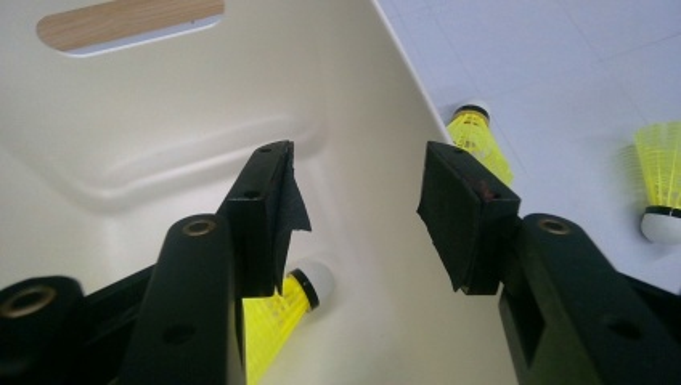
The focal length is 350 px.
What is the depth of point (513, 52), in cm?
30.2
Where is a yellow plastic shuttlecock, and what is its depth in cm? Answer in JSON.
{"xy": [659, 137], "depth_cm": 24.0}
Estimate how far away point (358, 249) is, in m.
0.24
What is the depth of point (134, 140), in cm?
23.6
